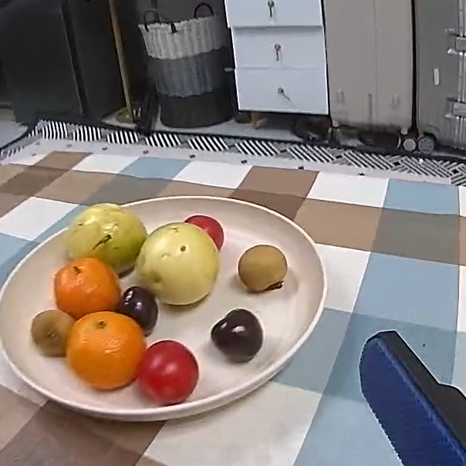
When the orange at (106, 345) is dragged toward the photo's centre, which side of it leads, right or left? right
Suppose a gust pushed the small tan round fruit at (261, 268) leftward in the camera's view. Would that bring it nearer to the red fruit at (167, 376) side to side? yes
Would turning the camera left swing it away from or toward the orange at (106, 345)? toward
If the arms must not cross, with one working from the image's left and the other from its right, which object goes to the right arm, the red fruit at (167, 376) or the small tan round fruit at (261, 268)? the small tan round fruit
